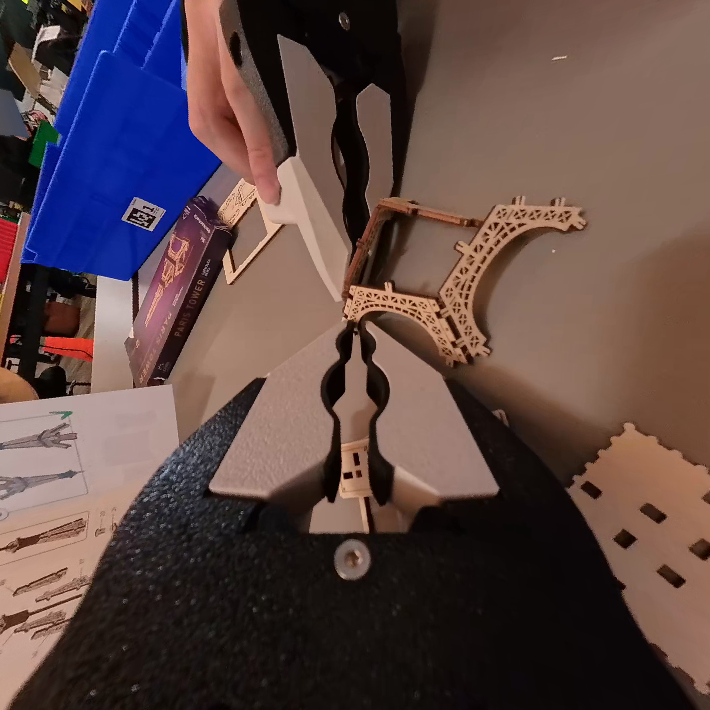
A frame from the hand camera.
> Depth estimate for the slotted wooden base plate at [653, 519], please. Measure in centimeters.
Roughly 8 cm from the viewpoint.
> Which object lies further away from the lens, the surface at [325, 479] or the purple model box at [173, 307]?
I think the purple model box at [173, 307].
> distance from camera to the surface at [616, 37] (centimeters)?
I'd estimate 11 cm.
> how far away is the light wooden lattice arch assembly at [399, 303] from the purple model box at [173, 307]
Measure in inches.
Just about 9 in.
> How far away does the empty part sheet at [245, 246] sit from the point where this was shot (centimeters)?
Estimated at 25 cm.
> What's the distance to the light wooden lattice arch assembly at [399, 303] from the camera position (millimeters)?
Estimated at 129 mm.
